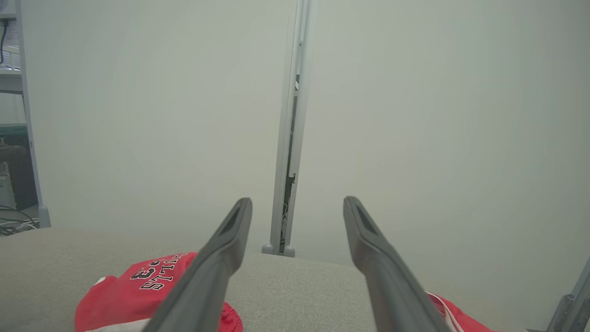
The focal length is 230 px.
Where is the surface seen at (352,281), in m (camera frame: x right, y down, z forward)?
(0.110, 0.219, 0.432)

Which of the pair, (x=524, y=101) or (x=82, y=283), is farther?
(x=524, y=101)

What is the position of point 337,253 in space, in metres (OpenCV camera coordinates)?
(0.142, 0.295, 0.767)

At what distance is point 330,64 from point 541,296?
0.995 m

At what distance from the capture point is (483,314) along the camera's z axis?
0.380 m

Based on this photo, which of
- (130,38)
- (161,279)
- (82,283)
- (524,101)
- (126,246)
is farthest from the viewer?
(130,38)

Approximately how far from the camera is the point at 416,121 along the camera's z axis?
2.160ft

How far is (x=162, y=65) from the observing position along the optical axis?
0.720 meters

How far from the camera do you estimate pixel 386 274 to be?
0.069 m

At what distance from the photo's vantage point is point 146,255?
434 millimetres

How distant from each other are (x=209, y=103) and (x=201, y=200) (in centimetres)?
32.9

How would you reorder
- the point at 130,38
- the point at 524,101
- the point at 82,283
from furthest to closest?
the point at 130,38 > the point at 524,101 > the point at 82,283

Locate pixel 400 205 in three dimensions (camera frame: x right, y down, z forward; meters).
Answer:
(0.328, 0.123, 0.706)

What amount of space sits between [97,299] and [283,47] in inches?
26.92

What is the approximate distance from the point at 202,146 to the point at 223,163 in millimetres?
91

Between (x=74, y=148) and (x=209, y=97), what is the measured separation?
570 mm

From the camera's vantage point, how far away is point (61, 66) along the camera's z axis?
0.760 metres

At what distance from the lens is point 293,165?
73.9 centimetres

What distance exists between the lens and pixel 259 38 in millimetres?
674

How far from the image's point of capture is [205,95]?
722mm

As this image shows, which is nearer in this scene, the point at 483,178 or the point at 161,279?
the point at 161,279

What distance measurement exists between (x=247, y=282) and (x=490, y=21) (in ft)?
2.839

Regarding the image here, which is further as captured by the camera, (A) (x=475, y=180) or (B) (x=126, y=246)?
(A) (x=475, y=180)
